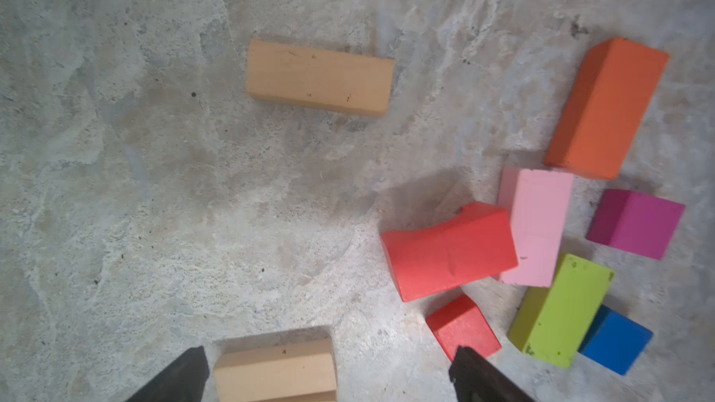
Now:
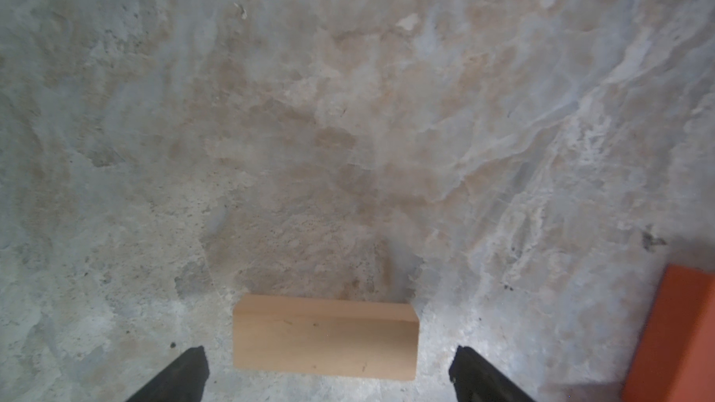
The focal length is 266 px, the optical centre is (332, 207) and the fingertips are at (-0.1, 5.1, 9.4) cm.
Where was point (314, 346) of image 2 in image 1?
[311, 76]
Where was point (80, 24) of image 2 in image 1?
out of view
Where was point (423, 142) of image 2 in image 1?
out of view
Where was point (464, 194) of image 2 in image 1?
out of view
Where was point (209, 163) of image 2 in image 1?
out of view
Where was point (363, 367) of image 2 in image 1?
[347, 97]
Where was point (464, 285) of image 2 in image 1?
[433, 56]
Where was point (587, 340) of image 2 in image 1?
[522, 112]
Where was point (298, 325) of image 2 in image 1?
[300, 57]
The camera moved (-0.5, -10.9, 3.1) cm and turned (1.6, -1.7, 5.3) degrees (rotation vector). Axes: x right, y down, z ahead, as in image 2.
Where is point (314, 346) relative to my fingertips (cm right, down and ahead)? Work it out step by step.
Match in image 1: (311, 76)
Lens distortion: small, but non-square pixels can throw off triangulation
Estimated depth ~ 10.7 cm
Right of the camera ~ -0.7 cm
Down from the camera ~ 5.2 cm
From the fingertips = (right, down, depth) - fingertips = (-0.7, 5.2, 10.7) - (-0.1, 5.1, 9.4) = (-0.6, 0.1, 1.3) cm
Between the fingers? maybe
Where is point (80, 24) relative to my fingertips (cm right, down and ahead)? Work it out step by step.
Match in image 1: out of view, so can't triangulate
Estimated depth ~ 10.8 cm
Right of the camera ~ -10.2 cm
Down from the camera ~ -7.0 cm
From the fingertips = (right, down, depth) - fingertips = (-10.2, -7.0, 10.8) - (-0.1, 5.1, 9.4) = (-10.1, -12.1, 1.4) cm
Between the fingers? no
